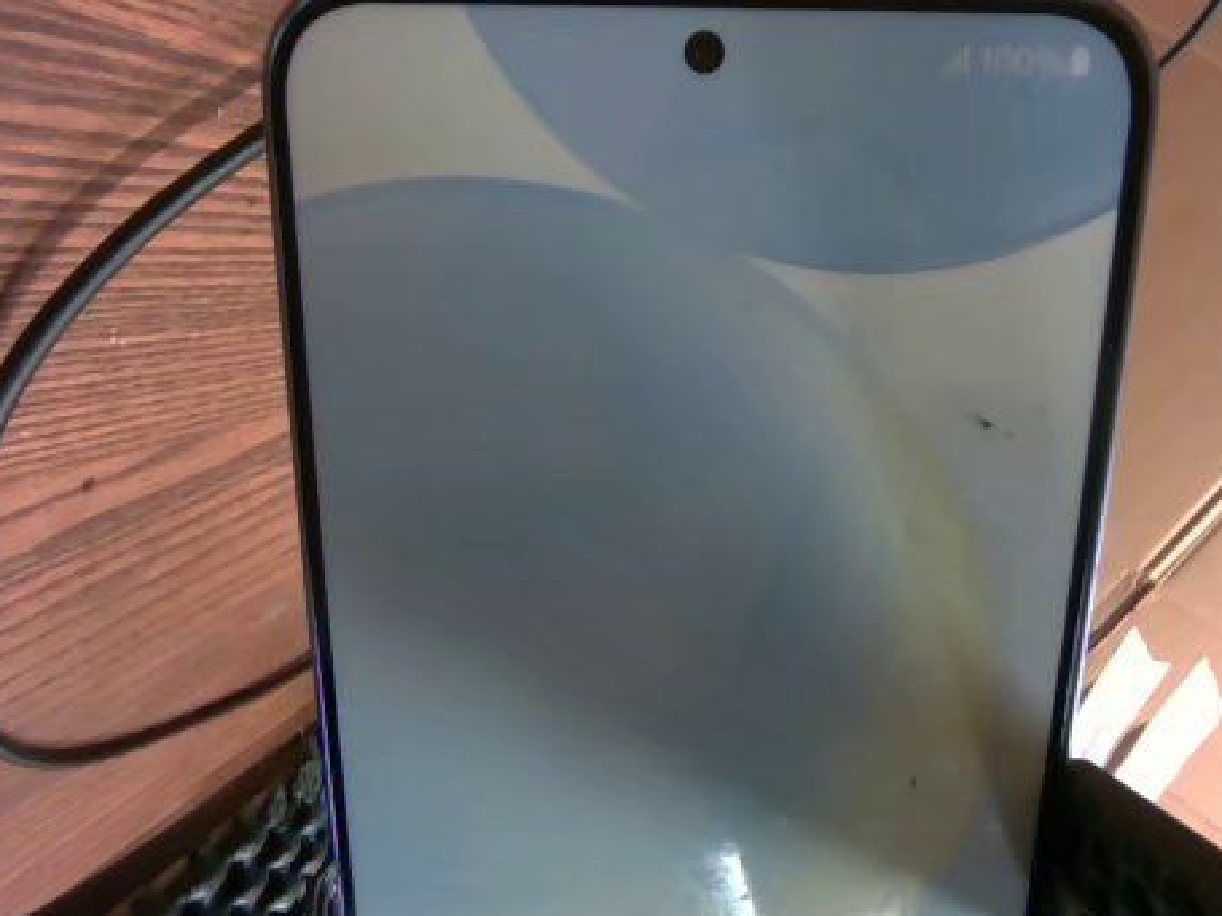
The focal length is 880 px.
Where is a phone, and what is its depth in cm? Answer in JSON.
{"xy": [710, 245], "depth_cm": 7.8}
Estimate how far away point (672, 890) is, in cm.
9.3
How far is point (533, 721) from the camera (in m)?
0.089
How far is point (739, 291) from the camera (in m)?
0.079
